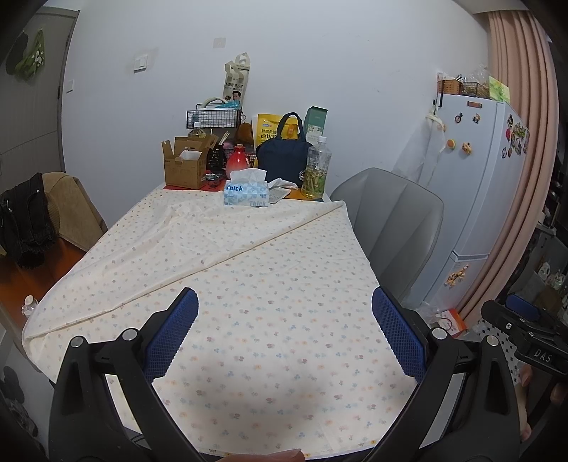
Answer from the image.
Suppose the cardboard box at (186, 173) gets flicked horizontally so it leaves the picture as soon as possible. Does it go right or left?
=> Left.
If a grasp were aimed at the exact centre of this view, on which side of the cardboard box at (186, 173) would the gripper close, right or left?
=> Right.
